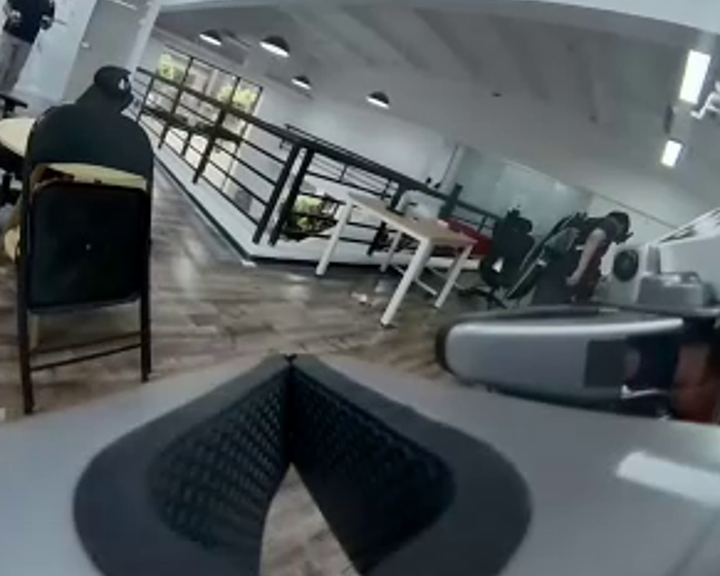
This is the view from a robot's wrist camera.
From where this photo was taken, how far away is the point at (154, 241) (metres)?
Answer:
2.27 metres.
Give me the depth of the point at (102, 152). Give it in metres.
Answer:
0.94 metres.
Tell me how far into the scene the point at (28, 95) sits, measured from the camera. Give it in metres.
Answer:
3.51 metres.
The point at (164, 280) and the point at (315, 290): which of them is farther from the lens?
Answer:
The point at (315, 290).
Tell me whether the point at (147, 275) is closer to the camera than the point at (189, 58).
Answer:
Yes.
